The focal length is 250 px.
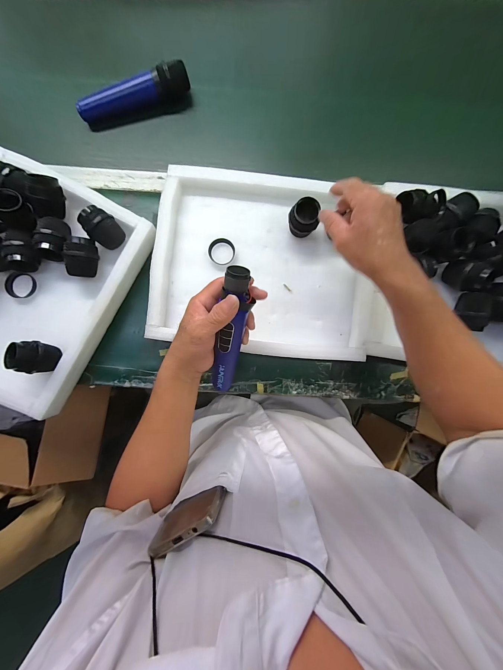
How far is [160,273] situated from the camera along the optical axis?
39.6cm

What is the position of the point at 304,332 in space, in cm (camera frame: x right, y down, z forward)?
(9.0, -0.5, 41.9)

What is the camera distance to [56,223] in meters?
0.392

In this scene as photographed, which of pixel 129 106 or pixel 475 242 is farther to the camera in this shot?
pixel 129 106

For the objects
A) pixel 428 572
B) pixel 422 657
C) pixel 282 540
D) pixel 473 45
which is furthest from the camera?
pixel 473 45

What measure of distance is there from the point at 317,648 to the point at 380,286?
1.000 ft

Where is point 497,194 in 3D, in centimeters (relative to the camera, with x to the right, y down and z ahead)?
(44.9, -25.6, 44.9)

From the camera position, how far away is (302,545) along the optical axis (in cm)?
19.9

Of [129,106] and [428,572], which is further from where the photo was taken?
[129,106]

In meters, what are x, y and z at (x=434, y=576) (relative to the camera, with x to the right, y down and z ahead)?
(0.123, 0.162, 0.165)

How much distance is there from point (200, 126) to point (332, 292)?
413 mm

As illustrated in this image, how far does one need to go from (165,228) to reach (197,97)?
0.314 m

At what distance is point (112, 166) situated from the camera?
460mm

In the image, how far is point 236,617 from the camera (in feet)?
0.463

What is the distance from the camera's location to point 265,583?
6.14 inches

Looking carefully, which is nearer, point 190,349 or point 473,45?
point 190,349

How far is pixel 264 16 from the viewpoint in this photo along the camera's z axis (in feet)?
1.720

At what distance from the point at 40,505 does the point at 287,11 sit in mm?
1292

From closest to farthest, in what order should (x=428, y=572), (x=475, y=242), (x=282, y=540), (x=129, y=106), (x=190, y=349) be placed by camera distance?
(x=428, y=572) < (x=282, y=540) < (x=190, y=349) < (x=475, y=242) < (x=129, y=106)

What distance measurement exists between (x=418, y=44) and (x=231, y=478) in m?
0.901

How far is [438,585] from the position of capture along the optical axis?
0.528ft

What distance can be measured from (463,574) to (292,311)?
33.3 cm

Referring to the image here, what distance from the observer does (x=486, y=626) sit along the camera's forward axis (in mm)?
152
